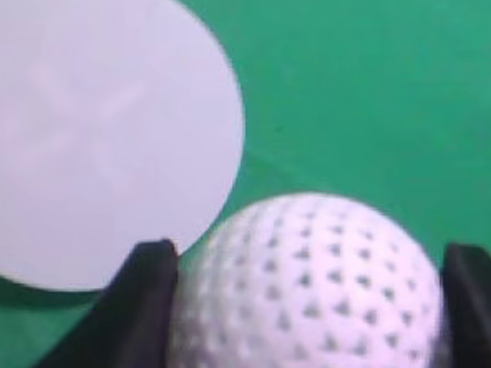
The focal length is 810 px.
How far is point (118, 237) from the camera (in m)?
0.302
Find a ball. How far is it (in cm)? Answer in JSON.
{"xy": [311, 343], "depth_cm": 9.7}
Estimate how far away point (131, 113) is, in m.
0.305
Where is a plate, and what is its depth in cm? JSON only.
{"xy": [73, 128], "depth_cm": 30.3}
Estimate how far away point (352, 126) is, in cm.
30.8
